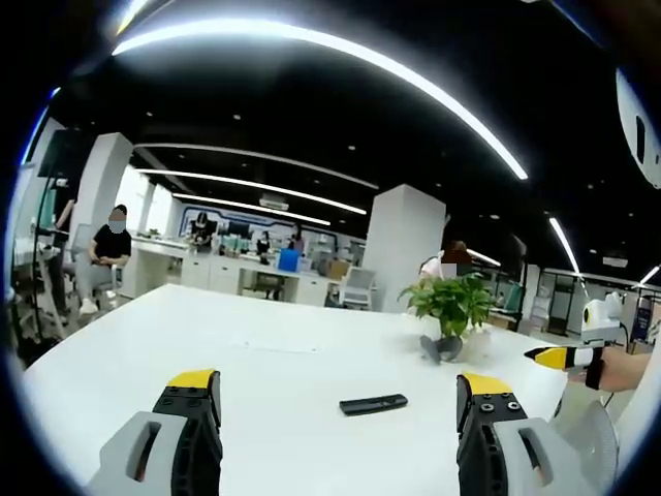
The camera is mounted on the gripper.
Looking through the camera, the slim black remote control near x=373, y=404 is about thirty-seven centimetres away.
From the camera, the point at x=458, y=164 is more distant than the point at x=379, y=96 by seventy-four centimetres.
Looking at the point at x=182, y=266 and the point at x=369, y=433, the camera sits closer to the point at x=369, y=433.
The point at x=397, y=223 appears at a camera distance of three hundred thirteen centimetres.
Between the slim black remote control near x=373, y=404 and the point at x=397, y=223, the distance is three hundred centimetres.
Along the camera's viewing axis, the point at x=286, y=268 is three hundred twelve centimetres out.
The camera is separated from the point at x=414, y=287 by eighty-seven centimetres.
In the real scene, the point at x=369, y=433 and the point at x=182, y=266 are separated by two hundred sixty-six centimetres, point to point.
